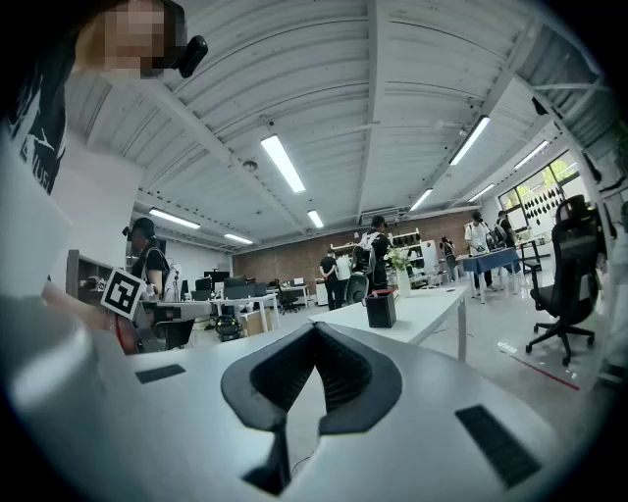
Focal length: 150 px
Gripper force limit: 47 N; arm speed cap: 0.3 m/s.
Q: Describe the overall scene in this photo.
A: This is a wide fisheye view of a bright, open workspace with a white beamed ceiling and long strip lights. Several people stand among white tables, desks and office chairs, some of them in the background. The dark jaws of a gripper are in the foreground.
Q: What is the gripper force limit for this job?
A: The gripper force limit is 47 N.
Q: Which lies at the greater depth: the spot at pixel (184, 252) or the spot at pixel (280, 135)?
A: Given the spot at pixel (184, 252) and the spot at pixel (280, 135), the farther one from the lens is the spot at pixel (184, 252).
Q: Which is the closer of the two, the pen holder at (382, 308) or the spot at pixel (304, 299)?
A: The pen holder at (382, 308) and the spot at pixel (304, 299) differ in depth, and the closer of them is the pen holder at (382, 308).
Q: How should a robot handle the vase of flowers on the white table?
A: Grip it gently and keep it upright.
